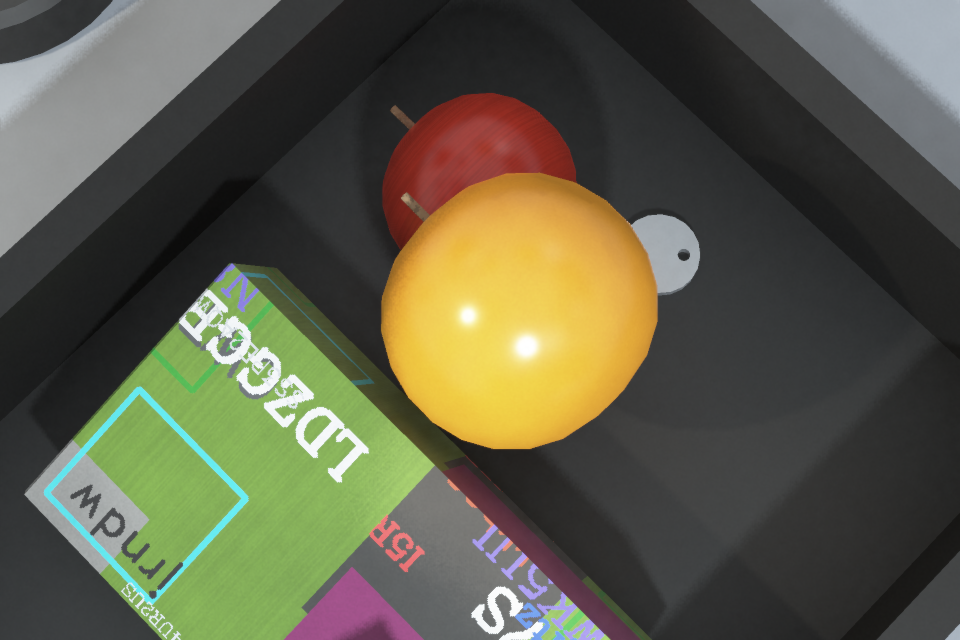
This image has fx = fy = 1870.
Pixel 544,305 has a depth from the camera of 19 in.
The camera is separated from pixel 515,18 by 24 in.
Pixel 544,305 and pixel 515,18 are 7 in apart.
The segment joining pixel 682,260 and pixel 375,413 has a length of 5 in.
